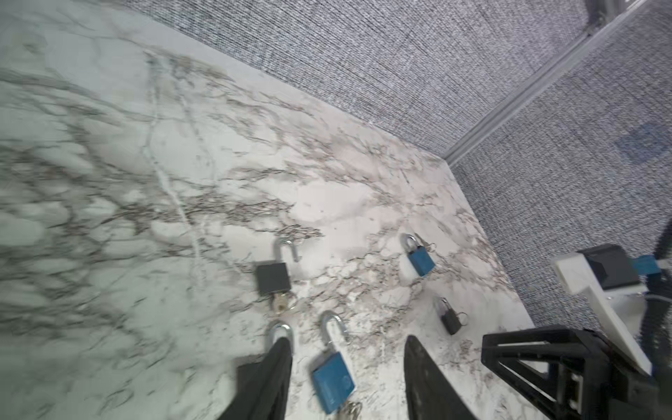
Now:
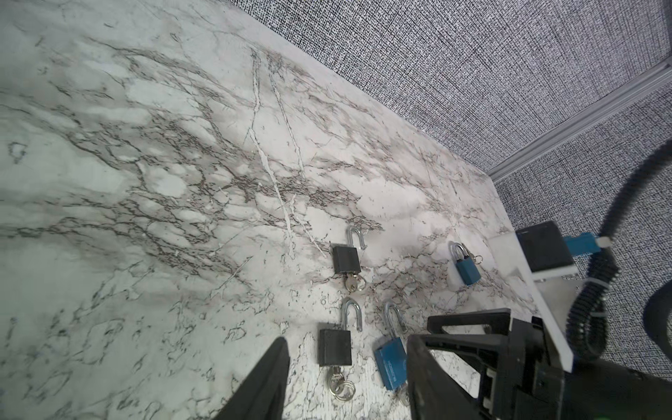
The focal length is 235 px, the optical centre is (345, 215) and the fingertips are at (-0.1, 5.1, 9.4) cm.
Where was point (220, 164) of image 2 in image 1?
[98, 195]
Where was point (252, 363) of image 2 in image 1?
out of view
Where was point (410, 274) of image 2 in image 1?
[356, 278]
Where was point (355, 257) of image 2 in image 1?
[283, 274]
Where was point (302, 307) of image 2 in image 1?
[216, 344]
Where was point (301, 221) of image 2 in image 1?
[215, 244]
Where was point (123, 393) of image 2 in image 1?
out of view
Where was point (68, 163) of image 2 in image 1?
out of view
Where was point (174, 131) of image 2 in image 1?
[28, 163]
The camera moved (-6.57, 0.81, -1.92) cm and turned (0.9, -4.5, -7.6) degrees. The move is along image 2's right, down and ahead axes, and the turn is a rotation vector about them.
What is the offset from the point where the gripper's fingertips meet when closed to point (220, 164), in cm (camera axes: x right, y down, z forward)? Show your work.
Same point in image 1: (98, 195)
Lens distortion: small
Corrected for the turn = (98, 195) rotated by (-0.9, 4.5, 7.6) degrees = (138, 171)
Parallax in x = 138 - 220 = -82 px
Pixels from centre = 138 - 345 = -207 px
Depth = (focal length * move right - pixels from centre * move ahead) / parallax = (235 * (-6.57) - (-207) * (-1.92)) / (-82) = (-1543.95 - 397.44) / (-82) = -1941.39 / (-82) = 23.7 cm
Right of the camera ≈ -12.7 cm
Down from the camera ≈ -4.8 cm
Offset = (right, down, depth) - fingertips = (-12.7, -4.8, 23.7) - (-0.1, 5.1, 9.4) = (-12.6, -9.9, 14.3) cm
If I closed now, would that point be between the fingertips? no
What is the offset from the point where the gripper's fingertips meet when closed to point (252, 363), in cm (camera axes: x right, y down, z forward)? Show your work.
Same point in image 1: out of view, so can't triangulate
Estimated depth ≈ 18.3 cm
Right of the camera ≈ -7.3 cm
Down from the camera ≈ 10.8 cm
Offset = (right, down, depth) - fingertips = (-7.3, 10.8, 18.3) - (-0.1, 5.1, 9.4) = (-7.2, 5.7, 8.9) cm
If I closed now, would that point be between the fingertips? no
